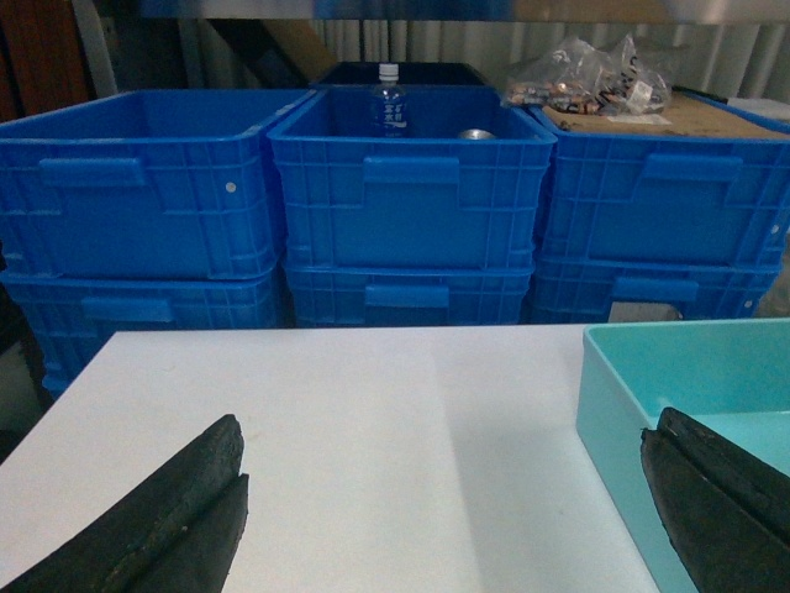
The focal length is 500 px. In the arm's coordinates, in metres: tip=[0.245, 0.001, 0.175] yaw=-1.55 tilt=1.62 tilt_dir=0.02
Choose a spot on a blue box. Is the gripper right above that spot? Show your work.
Blue box: pixel (605, 395)
Where the gripper would land: below the image
Gap right in the image ≈ 0.139 m
Gap up in the image ≈ 0.220 m
Image right, in the arm's axes = (cos(yaw), sin(yaw)) = (cos(-1.55), sin(-1.55)) = (0.021, -1.000)
Image up, in the arm's axes = (-sin(yaw), cos(yaw)) = (1.000, 0.021)
Move = gap right × image right + gap up × image up = 0.139 × (0.021, -1.000) + 0.220 × (1.000, 0.021) = (0.223, -0.134) m
New position = tip + move = (0.245, 0.001) + (0.223, -0.134) = (0.468, -0.133) m
Length of the move = √(0.223² + (-0.134)²) = 0.260 m
Lined up (within 0.02 m)? 0.260 ≥ 0.02, so no
